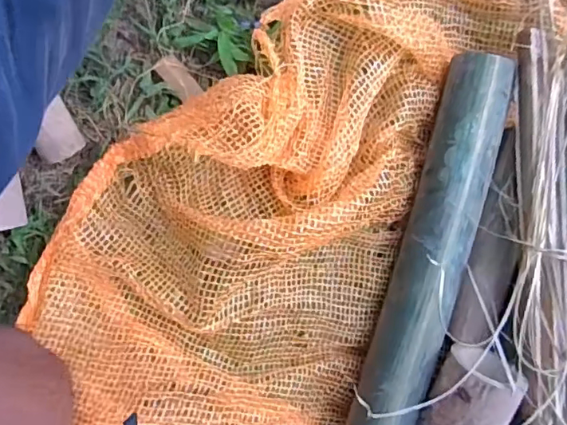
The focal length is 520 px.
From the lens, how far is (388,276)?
0.57 meters

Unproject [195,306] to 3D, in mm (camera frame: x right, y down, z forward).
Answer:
(-83, 88, 483)

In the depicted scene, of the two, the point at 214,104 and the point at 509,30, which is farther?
the point at 509,30

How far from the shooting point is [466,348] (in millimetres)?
516

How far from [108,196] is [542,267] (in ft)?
1.42

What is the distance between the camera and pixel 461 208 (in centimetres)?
52.1

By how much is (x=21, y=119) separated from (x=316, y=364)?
40.9cm

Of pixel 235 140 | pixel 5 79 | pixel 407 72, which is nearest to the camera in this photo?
pixel 5 79

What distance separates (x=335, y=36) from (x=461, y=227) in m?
0.23

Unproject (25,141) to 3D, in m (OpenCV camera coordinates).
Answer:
(-0.129, -0.035, 0.254)

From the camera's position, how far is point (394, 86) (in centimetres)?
54.0

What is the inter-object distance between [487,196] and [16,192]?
0.48 metres

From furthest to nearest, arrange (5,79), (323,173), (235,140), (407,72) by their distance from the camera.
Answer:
(407,72), (323,173), (235,140), (5,79)

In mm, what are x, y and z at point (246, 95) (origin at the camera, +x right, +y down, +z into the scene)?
(-32, -102, 451)

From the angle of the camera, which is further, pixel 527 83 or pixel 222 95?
pixel 527 83

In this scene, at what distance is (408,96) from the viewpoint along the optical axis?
0.53 meters

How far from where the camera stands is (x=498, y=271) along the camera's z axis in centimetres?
54.7

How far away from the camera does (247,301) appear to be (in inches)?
20.29

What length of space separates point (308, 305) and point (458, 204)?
18.5 centimetres

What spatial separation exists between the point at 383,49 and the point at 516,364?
0.33 m

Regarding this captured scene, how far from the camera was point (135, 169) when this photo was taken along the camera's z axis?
19.76 inches

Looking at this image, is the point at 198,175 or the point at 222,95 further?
the point at 198,175

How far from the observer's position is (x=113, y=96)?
1.715ft
